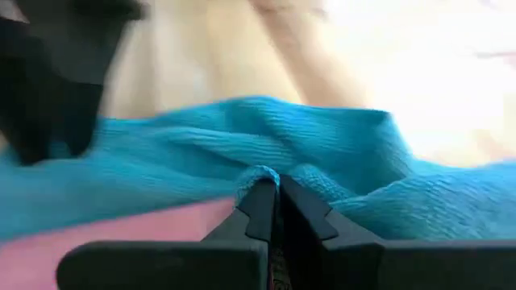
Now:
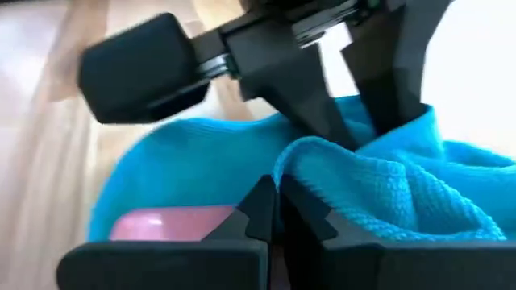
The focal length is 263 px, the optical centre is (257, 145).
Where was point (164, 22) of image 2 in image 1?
moved
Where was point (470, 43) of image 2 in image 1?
[406, 51]
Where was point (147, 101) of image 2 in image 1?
moved
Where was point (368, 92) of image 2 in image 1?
moved
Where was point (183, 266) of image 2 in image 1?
on the gripper
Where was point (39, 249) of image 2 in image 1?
out of view
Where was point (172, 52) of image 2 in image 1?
moved
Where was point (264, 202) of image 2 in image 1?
on the gripper
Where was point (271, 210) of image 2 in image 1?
on the gripper
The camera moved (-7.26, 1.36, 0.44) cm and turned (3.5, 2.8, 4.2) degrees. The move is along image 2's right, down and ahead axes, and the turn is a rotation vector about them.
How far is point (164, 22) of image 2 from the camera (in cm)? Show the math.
Same point in image 1: it moved, so can't triangulate
Depth ~ 8.7 cm
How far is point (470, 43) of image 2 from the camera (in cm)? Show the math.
Same point in image 1: (406, 51)
Lens distortion: small
Corrected for the turn = (406, 51) rotated by (-3.5, -2.8, -4.2) degrees = (380, 61)
Disparity in x = 380 - 470 = -90 px
Pixels from centre = 380 - 257 = 123 px
Depth = (focal length * move right - pixels from centre * move ahead) / disparity = (263 * (-7.26) - 123 * 0.44) / (-90) = (-1909.38 - 54.12) / (-90) = -1963.5 / (-90) = 21.8 cm
